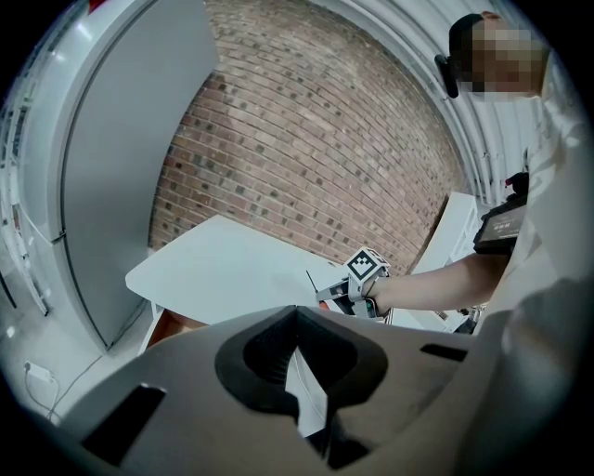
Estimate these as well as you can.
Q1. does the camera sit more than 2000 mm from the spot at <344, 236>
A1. No

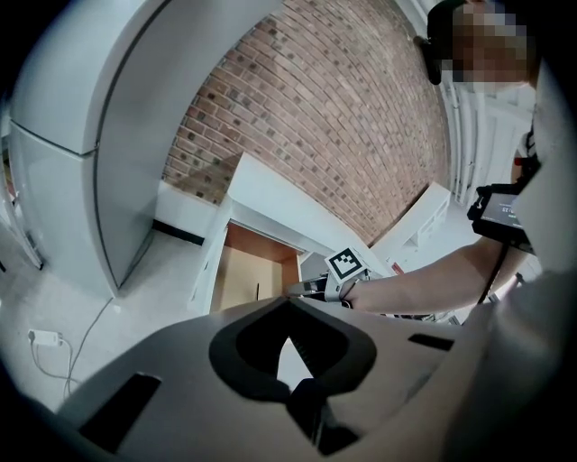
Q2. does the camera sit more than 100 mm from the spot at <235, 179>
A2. Yes

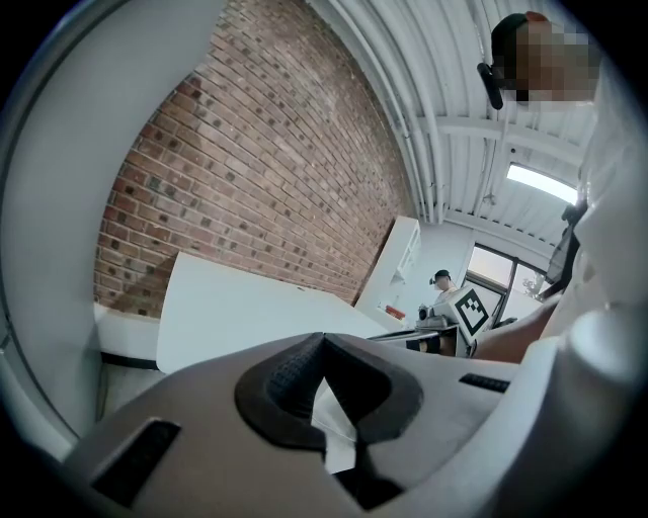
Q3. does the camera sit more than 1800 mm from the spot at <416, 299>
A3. Yes

